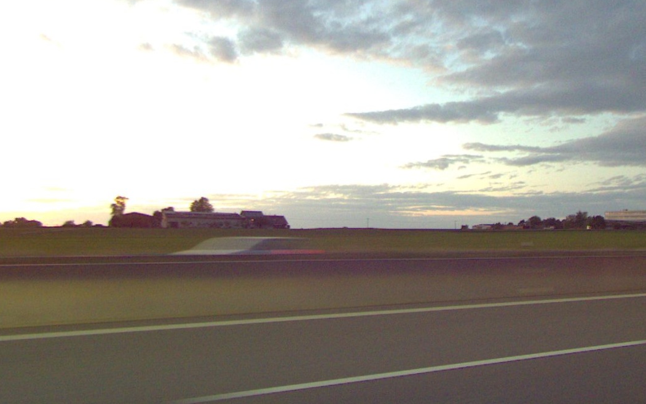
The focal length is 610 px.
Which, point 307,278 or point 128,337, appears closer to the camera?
point 128,337

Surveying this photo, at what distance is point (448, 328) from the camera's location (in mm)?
8661

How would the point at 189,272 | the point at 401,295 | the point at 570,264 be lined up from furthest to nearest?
the point at 570,264 → the point at 401,295 → the point at 189,272

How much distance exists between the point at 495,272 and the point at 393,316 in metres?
3.86

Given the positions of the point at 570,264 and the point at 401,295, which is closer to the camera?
the point at 401,295

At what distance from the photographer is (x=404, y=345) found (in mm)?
7468

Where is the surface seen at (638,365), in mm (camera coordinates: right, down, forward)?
(3485, 1731, 6485)

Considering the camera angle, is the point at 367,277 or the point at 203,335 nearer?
the point at 203,335

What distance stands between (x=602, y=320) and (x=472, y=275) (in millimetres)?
3055

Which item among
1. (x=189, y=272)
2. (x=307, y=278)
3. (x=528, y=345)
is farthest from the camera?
(x=307, y=278)

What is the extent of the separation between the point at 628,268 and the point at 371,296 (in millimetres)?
7717

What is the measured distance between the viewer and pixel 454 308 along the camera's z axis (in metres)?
10.7

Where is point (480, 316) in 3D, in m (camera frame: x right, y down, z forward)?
(2.60, 1.81, 9.81)

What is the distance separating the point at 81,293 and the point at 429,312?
5434mm

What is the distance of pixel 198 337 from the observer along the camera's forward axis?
7.81 meters

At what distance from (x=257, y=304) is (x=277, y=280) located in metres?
0.58

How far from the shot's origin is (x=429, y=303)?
1132cm

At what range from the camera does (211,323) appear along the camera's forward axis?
8.75m

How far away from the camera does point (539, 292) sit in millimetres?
13045

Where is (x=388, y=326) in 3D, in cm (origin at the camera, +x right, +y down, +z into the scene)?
(97, 175, 878)

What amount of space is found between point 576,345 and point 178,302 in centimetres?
575

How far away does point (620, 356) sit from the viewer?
6.90 meters

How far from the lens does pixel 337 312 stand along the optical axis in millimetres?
10154
